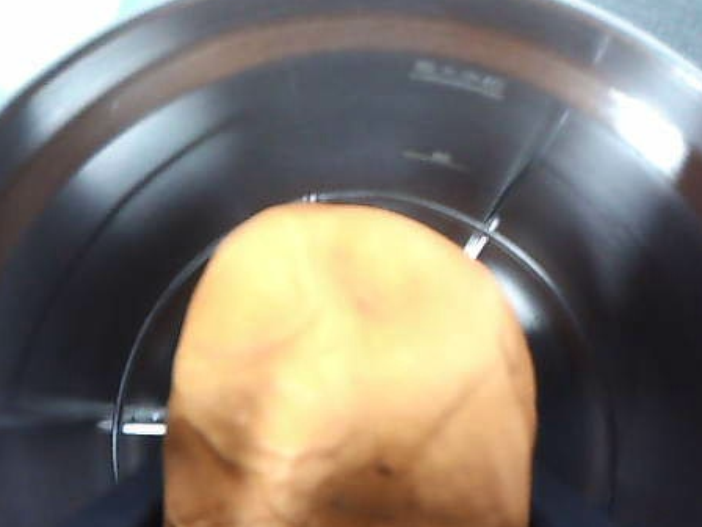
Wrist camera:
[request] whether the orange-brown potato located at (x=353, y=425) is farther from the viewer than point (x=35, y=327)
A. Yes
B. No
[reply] B.
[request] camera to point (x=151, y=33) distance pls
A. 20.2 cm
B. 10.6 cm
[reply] B.
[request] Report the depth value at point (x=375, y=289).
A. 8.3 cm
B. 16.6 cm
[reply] A.
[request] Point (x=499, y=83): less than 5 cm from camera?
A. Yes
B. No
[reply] B.
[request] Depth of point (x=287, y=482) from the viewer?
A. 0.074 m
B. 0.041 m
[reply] A.
